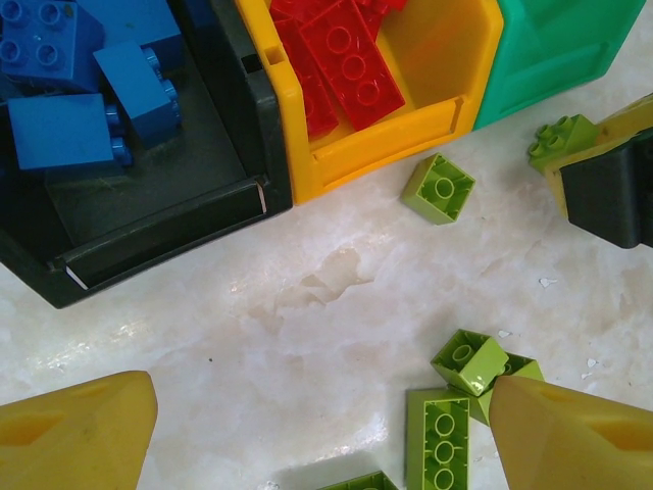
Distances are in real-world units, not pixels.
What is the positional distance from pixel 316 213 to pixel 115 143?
114mm

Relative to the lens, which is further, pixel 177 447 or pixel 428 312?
pixel 428 312

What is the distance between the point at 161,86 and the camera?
0.176 meters

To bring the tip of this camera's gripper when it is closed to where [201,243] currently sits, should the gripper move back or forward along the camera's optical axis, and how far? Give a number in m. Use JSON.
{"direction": "forward", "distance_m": 0.104}

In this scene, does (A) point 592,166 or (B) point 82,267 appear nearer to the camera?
(B) point 82,267

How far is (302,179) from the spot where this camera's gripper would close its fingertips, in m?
0.125

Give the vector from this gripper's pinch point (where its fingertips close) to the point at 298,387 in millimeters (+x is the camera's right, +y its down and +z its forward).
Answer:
(-13, 48, 143)

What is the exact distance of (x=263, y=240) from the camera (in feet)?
0.775

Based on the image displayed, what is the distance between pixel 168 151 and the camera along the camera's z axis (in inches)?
8.71

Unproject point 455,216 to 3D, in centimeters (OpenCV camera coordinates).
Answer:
(8.3, -1.9, 24.5)

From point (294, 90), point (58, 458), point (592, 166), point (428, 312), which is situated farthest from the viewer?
point (428, 312)

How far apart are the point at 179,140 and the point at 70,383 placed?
0.140m

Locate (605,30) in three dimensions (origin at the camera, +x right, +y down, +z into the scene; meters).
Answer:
(0.185, -0.141, 0.257)

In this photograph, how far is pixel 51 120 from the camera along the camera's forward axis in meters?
0.177

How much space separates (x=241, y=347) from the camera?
0.229 m

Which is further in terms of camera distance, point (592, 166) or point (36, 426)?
point (592, 166)

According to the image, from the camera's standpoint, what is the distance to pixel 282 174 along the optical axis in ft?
0.623

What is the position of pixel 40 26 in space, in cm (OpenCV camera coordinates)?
(-11.6, -9.2, 16.4)

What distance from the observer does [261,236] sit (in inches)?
9.29

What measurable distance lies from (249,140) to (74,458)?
0.153 metres

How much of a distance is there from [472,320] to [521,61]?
164 millimetres

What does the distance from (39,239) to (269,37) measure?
0.128m

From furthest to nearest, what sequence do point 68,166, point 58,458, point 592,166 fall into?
point 592,166, point 68,166, point 58,458

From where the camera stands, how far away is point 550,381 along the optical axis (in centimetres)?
28.7

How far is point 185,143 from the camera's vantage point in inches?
8.79

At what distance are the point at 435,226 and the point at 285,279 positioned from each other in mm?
107

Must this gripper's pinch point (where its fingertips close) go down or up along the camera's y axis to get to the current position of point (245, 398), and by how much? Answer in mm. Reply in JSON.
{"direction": "down", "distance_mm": 51}
